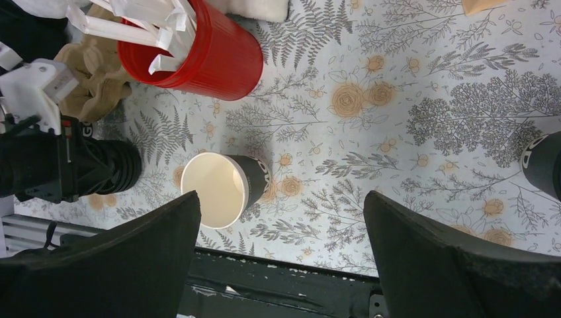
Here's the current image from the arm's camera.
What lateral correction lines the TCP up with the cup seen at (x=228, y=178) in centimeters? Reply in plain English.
Close to 7.4 cm to the left.

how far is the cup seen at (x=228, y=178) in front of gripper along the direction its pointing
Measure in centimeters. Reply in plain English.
Around 15.3 cm forward.

